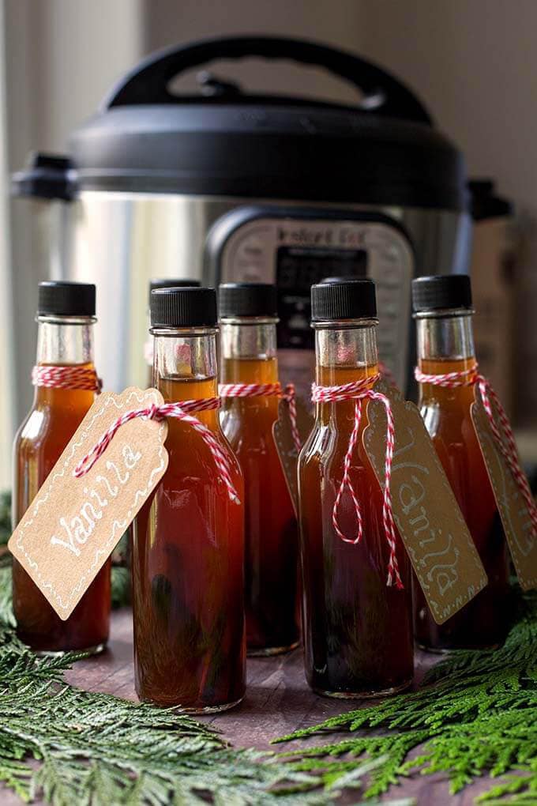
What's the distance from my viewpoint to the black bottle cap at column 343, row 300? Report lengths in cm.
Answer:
Roughly 67.9cm from the viewpoint.
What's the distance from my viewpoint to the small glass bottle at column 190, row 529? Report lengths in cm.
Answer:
Roughly 68.0cm from the viewpoint.
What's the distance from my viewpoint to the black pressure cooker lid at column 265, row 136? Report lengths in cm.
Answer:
Roughly 90.7cm from the viewpoint.
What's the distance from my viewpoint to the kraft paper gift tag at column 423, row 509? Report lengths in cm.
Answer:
Roughly 70.0cm from the viewpoint.
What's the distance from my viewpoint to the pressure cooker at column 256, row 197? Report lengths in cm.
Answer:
Roughly 91.4cm from the viewpoint.
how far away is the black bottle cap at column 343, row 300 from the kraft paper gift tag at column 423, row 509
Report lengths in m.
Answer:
It comes to 0.103m.
